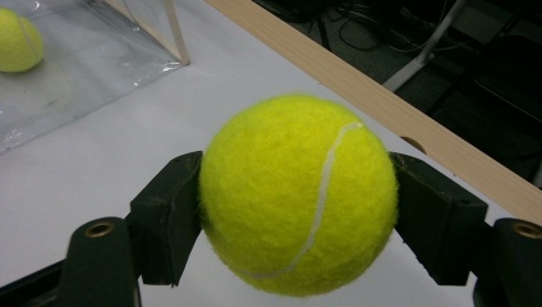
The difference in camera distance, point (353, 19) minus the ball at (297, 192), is 1615 mm.
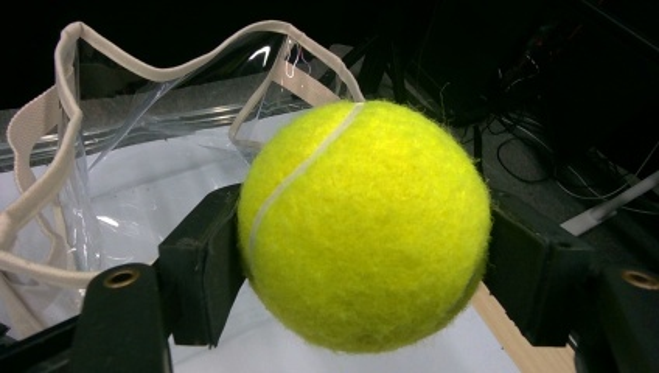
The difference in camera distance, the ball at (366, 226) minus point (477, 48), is -1312 mm.
